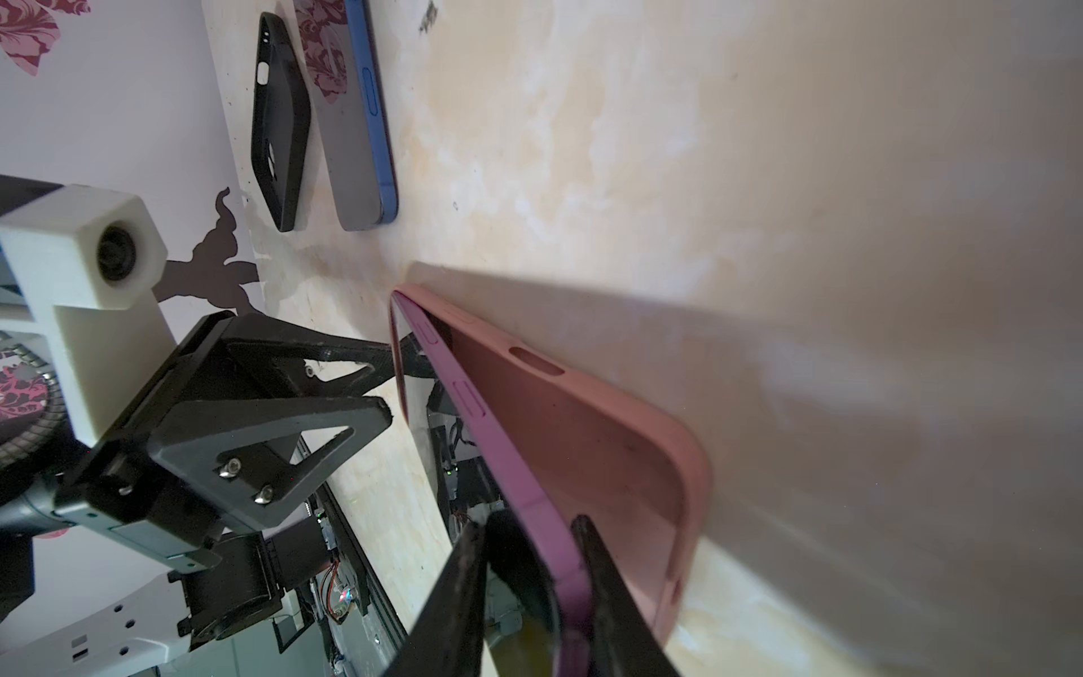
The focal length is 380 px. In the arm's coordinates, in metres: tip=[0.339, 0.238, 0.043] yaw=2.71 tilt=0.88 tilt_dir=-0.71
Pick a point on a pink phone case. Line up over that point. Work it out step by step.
Pink phone case: at (618, 464)
Where the gripper would land: (582, 494)
Offset right in the image ≈ 0.012 m
Offset up in the image ≈ 0.015 m
Image right, in the arm's axes = (cos(yaw), sin(yaw)) = (cos(2.71), sin(2.71)) = (-0.908, 0.418)
Image up, in the arm's axes = (-sin(yaw), cos(yaw)) = (-0.418, -0.908)
Move = offset right × image right + offset up × image up = 0.012 × (-0.908, 0.418) + 0.015 × (-0.418, -0.908) = (-0.017, -0.009) m
Target = tip + move = (0.339, 0.238) + (-0.017, -0.009) = (0.322, 0.229) m
Distance to move = √((-0.017)² + (-0.009)²) = 0.019 m
Lined up to begin with (within 0.02 m)? 0.019 < 0.02, so yes
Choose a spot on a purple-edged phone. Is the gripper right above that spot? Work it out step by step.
Purple-edged phone: at (520, 621)
Where the gripper would land: (582, 494)
Offset right in the image ≈ 0.016 m (as if seen from straight overhead; perspective puts the point's pixel left of the landing spot)
Offset up in the image ≈ -0.001 m
Image right, in the arm's axes = (cos(yaw), sin(yaw)) = (cos(2.71), sin(2.71)) = (-0.908, 0.418)
Image up, in the arm's axes = (-sin(yaw), cos(yaw)) = (-0.418, -0.908)
Move = offset right × image right + offset up × image up = 0.016 × (-0.908, 0.418) + (-0.001) × (-0.418, -0.908) = (-0.014, 0.008) m
Target = tip + move = (0.339, 0.238) + (-0.014, 0.008) = (0.325, 0.246) m
Distance to move = √((-0.014)² + 0.008²) = 0.016 m
Lined up (within 0.02 m)? 0.016 < 0.02, so yes
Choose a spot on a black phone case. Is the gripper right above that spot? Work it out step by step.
Black phone case: at (280, 106)
Where the gripper would land: (582, 494)
Offset right in the image ≈ -0.287 m
Offset up in the image ≈ 0.144 m
Image right, in the arm's axes = (cos(yaw), sin(yaw)) = (cos(2.71), sin(2.71)) = (-0.908, 0.418)
Image up, in the arm's axes = (-sin(yaw), cos(yaw)) = (-0.418, -0.908)
Move = offset right × image right + offset up × image up = -0.287 × (-0.908, 0.418) + 0.144 × (-0.418, -0.908) = (0.200, -0.251) m
Target = tip + move = (0.339, 0.238) + (0.200, -0.251) = (0.539, -0.013) m
Distance to move = √(0.200² + (-0.251)²) = 0.321 m
Lined up (within 0.02 m)? 0.321 ≥ 0.02, so no
